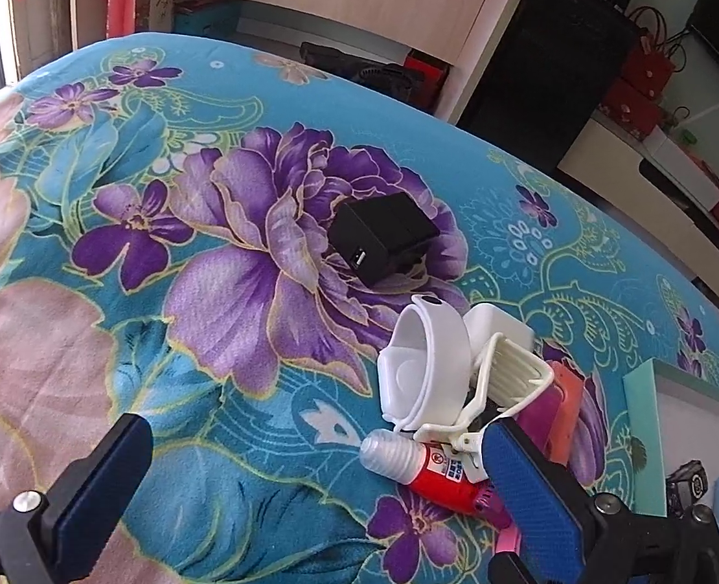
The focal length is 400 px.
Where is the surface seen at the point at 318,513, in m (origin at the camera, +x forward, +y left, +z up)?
(0.138, 0.014, -0.086)

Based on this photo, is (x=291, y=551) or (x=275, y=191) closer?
(x=291, y=551)

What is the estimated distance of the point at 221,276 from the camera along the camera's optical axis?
186 millimetres

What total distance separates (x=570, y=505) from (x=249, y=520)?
0.367 ft

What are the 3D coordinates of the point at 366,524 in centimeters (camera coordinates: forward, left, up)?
(14.1, -0.5, -9.4)

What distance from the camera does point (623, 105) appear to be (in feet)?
3.555

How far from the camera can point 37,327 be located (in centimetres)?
13.4

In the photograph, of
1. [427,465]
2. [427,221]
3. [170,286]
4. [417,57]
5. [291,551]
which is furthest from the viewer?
[417,57]

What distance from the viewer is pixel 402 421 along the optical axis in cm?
15.9

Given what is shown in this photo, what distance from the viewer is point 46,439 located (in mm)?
113

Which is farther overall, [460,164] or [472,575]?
[460,164]

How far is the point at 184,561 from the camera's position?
4.31 inches

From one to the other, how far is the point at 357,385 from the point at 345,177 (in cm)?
14.8

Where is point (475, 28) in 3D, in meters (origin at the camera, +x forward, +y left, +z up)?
(0.976, -0.373, 0.790)

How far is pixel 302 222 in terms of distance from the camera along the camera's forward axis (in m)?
0.227

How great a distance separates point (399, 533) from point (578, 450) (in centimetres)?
12.9

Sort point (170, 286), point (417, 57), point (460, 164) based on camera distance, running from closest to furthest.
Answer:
point (170, 286)
point (460, 164)
point (417, 57)

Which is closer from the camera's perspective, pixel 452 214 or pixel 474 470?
pixel 474 470

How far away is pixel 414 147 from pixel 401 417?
0.228 metres

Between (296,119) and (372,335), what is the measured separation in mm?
189

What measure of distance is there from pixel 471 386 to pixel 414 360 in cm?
3.5

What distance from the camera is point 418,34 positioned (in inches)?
44.17

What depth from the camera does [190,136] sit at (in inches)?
9.41
